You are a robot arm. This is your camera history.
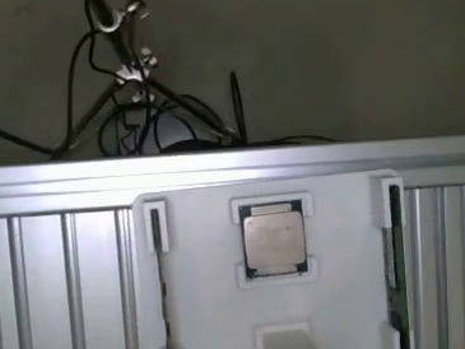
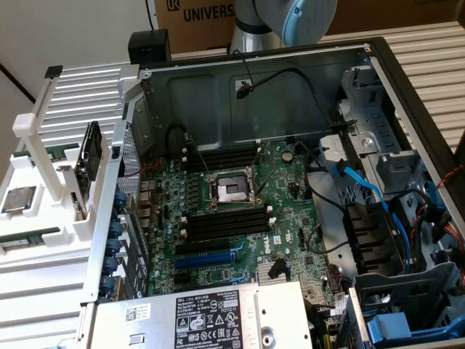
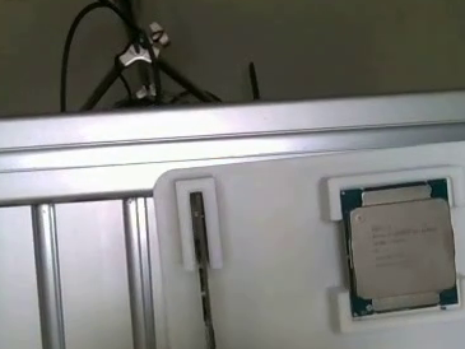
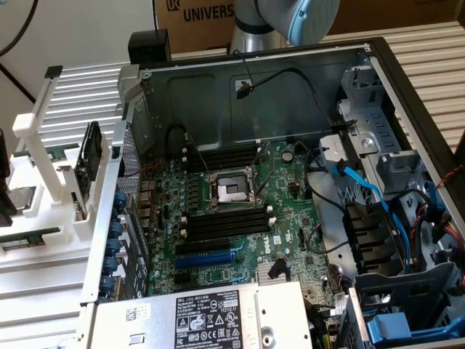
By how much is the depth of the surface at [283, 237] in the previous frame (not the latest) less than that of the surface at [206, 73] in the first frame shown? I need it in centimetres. 99.9 centimeters.
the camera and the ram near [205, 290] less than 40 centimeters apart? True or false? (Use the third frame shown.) True.
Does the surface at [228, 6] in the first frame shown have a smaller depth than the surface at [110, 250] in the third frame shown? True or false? False.
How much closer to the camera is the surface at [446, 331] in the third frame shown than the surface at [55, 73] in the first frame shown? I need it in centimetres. 95.1 centimeters.
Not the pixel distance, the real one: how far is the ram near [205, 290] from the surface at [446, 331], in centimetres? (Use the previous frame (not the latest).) 10.8 centimeters.
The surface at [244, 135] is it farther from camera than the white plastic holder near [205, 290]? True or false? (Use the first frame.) True.
